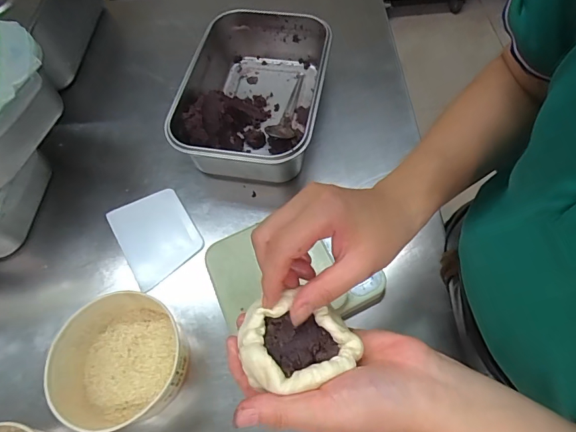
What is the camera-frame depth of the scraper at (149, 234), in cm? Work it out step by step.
Edge pixels: (122, 206), (158, 284)
Real size parallel to the image plane ≈ 11.7 cm
Size in the image = sqrt((158 - 122)^2 + (284 - 206)^2) = 86 px
Focal length ≈ 400 px
Distance from the camera = focal length * real size / size in the image = 400 * 11.7 / 86 = 54.4 cm
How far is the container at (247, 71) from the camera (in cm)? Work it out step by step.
Edge pixels: (262, 10), (225, 177)
Real size parallel to the image plane ≈ 26.1 cm
Size in the image = sqrt((262 - 225)^2 + (177 - 10)^2) = 171 px
Distance from the camera = focal length * real size / size in the image = 400 * 26.1 / 171 = 61.1 cm
